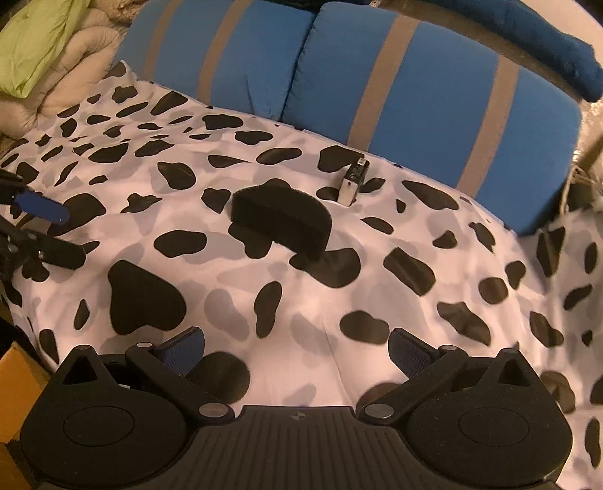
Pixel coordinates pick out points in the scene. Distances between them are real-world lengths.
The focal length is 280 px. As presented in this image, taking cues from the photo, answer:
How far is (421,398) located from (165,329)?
23.6 cm

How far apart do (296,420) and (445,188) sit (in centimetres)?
50.7

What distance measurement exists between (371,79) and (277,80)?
20.8 centimetres

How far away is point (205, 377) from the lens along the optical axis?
0.698 ft

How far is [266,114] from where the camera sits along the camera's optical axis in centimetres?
55.6

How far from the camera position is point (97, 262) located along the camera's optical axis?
26.3 centimetres

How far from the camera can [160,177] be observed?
15.31 inches

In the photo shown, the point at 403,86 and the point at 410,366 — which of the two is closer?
the point at 410,366

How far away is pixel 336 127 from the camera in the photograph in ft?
1.658

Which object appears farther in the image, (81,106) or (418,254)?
(81,106)

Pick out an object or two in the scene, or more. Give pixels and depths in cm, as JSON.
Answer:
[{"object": "blue cushions", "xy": [414, 98], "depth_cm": 41.1}]

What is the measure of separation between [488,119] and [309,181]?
1.135 feet

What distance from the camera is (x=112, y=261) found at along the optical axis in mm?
270

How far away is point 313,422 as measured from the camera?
5.4 centimetres

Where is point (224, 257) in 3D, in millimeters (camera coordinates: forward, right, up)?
(310, -81, 6)

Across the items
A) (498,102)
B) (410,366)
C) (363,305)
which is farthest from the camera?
(498,102)

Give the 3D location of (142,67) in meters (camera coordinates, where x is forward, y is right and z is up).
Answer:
(0.554, -0.429, 0.537)

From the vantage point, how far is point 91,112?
520mm
